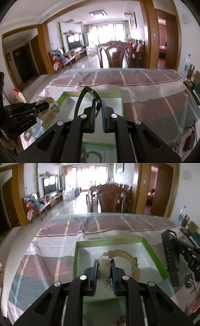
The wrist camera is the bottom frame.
> What's the length of the vector from the green-rimmed white box at 153,254 to the cream watch at 117,261?
The distance of the green-rimmed white box at 153,254 from the cream watch at 117,261 is about 138mm.
> Out of the spot at pixel 136,200 and the green-rimmed white box at 153,254, which is closer in?
Weighing the spot at pixel 136,200 against the green-rimmed white box at 153,254 for camera distance, the nearer is the green-rimmed white box at 153,254.
> How far does the spot at pixel 51,212 lie from the point of view of this shot?
Relative to the camera, the spot at pixel 51,212 sits at a depth of 2745mm.
> How far does the cream watch at 117,261 lie from the point of view of this shot?
The cream watch at 117,261 has a depth from the camera of 306mm.
> Give the depth of the spot at pixel 105,195 relative to the camera.
The spot at pixel 105,195 appears at a camera distance of 828mm.
> Estimate depth: the spot at pixel 84,169.
The distance between the camera and the spot at pixel 84,169 comes out to 3759mm.
> So how far is the spot at pixel 145,266 from the spot at pixel 84,169?
The direct distance between the spot at pixel 145,266 and the spot at pixel 84,169 works out to 6105mm.
